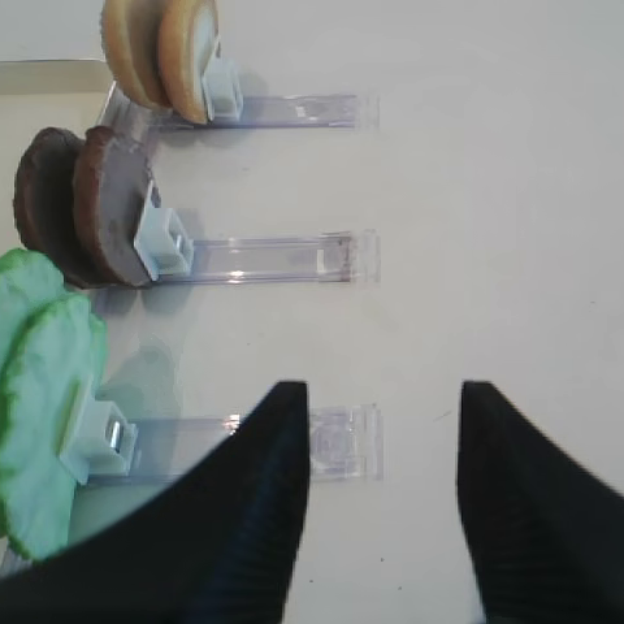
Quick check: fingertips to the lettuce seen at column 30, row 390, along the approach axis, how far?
4.8 inches
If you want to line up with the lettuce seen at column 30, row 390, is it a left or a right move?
left
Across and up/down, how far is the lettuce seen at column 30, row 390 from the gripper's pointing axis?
5.4 inches to the left; 2.1 inches down
